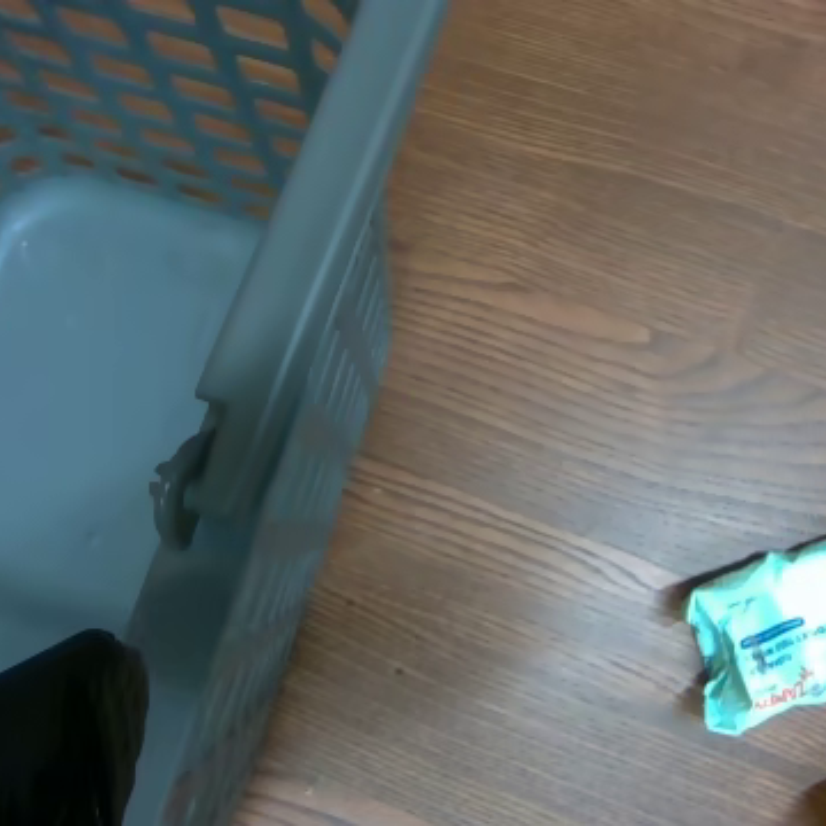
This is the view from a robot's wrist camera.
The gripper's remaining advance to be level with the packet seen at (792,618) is 214 mm.
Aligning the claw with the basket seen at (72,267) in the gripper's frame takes 226 mm left and 32 mm down.
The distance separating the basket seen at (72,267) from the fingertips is 395 mm.
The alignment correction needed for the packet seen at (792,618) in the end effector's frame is 149 mm right and 179 mm down.
